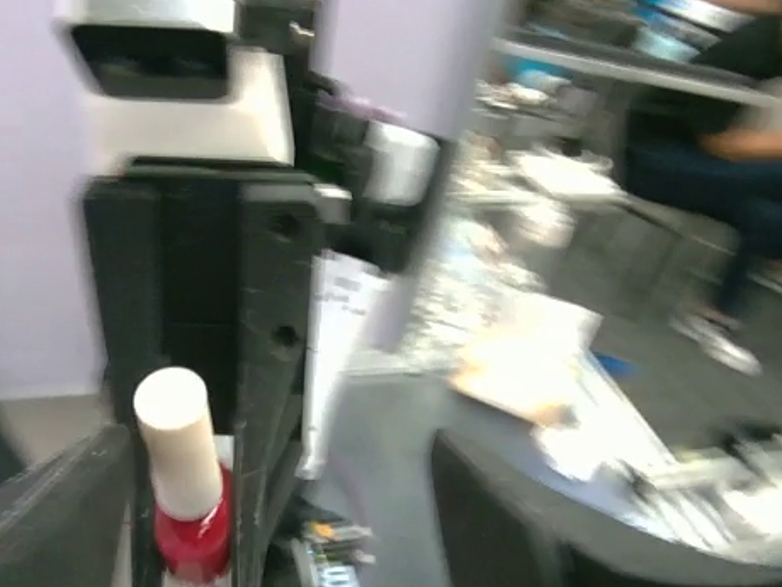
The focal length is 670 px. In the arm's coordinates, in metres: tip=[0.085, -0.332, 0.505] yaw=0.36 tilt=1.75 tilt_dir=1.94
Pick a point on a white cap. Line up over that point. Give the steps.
White cap: at (170, 397)
Going straight down, the gripper lands at: (264, 573)
Gap right in the image ≈ -0.024 m
Gap up in the image ≈ -0.001 m
Image right, in the arm's axes = (cos(yaw), sin(yaw)) = (cos(0.36), sin(0.36)) = (0.936, 0.352)
Image up, in the arm's axes = (-sin(yaw), cos(yaw)) = (-0.352, 0.936)
Move = gap right × image right + gap up × image up = -0.024 × (0.936, 0.352) + (-0.001) × (-0.352, 0.936) = (-0.022, -0.009) m
New position = tip + move = (0.085, -0.332) + (-0.022, -0.009) = (0.063, -0.341) m
Length of the move = √((-0.022)² + (-0.009)²) = 0.024 m
Lined up already (within 0.02 m)? 0.024 ≥ 0.02, so no
